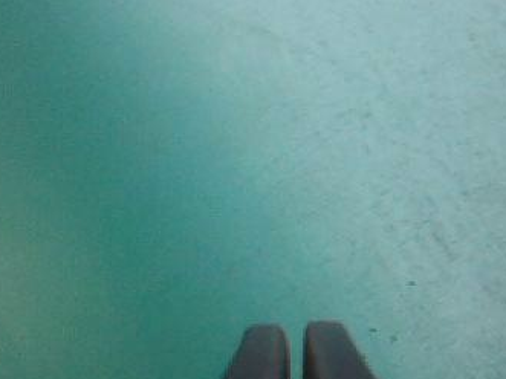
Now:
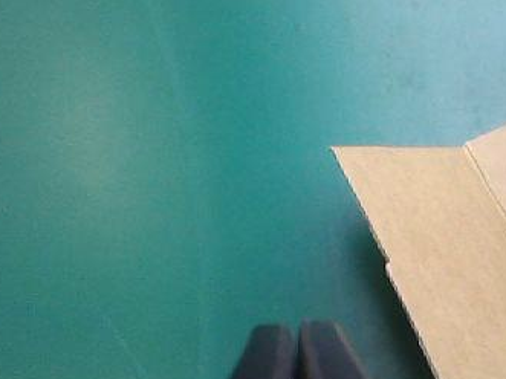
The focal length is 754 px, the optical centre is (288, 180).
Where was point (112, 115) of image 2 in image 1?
out of view
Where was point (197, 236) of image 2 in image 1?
[0, 364]
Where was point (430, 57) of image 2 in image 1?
[167, 109]
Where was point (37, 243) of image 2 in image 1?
out of view
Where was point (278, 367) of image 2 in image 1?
on the gripper
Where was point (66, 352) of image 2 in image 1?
out of view
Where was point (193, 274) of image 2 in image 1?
out of view
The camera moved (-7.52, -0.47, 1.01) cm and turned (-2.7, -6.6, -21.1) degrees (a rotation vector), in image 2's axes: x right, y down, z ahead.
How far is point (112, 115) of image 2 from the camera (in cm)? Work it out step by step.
Same point in image 1: out of view, so can't triangulate
Depth by eye ≈ 42.9 cm
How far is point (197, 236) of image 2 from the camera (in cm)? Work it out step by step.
Same point in image 1: (0, 364)
Lens distortion: small
Without the rotation = (0, 364) rotated by (2.7, 6.6, 21.1) degrees = (58, 226)
Shift in x = 58 − 197 = -139 px
Pixels from centre = 58 − 288 = -230 px
Depth = (focal length × move right − pixels from centre × move ahead) / shift = (754 × (-7.52) − (-230) × 1.01) / (-139) = (-5670.08 − (-232.3)) / (-139) = -5437.78 / (-139) = 39.1 cm
